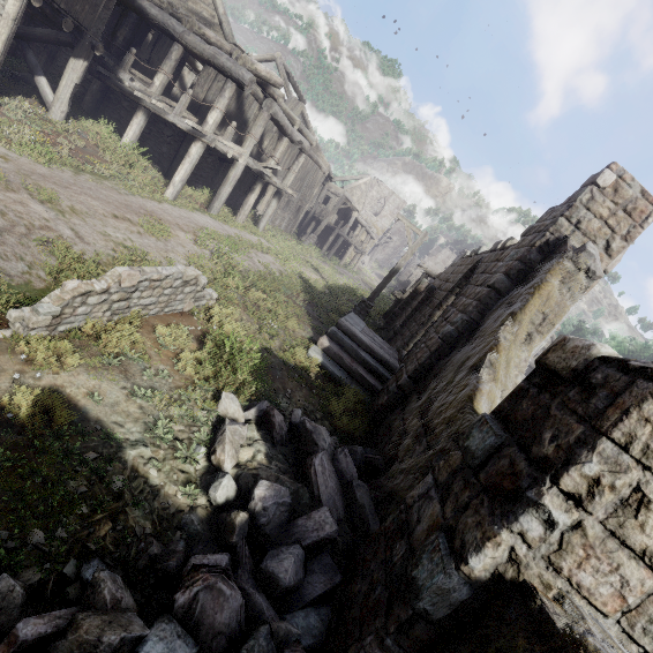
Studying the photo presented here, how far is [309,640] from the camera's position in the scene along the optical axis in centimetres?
332

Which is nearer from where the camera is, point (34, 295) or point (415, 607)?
point (415, 607)

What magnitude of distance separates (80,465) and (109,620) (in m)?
1.56

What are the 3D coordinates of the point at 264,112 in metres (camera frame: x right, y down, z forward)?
(-2.37, -8.23, 14.13)

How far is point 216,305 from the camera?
7.82 meters

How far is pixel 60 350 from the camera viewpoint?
4519 mm

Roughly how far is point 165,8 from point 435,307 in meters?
13.9

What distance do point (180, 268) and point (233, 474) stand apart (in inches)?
141

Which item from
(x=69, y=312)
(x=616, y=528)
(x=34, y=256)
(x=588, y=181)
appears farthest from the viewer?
(x=588, y=181)

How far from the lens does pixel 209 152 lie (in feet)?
52.2

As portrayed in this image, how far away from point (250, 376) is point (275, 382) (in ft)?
3.12

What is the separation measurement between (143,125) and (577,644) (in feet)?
52.3

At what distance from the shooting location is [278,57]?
22905mm

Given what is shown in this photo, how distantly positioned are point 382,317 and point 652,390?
22.7 meters

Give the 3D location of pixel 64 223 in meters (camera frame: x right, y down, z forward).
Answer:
(-4.71, -1.86, 6.59)

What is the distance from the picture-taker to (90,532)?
10.8 ft

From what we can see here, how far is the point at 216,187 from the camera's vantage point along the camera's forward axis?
58.3 feet

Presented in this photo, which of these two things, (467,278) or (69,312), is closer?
(69,312)

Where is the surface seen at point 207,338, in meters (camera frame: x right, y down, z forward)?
(-2.27, 0.23, 7.01)

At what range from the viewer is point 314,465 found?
4.80 meters

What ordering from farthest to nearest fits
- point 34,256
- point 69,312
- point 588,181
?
point 588,181 > point 34,256 > point 69,312

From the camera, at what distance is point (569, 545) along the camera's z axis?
2.39m

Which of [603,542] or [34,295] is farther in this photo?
[34,295]
